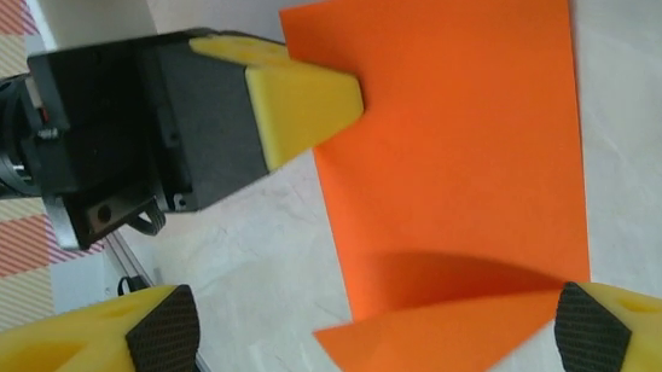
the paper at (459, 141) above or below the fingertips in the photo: above
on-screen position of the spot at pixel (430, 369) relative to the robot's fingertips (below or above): below
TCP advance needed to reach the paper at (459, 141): 7.0 centimetres
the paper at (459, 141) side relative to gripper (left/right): right
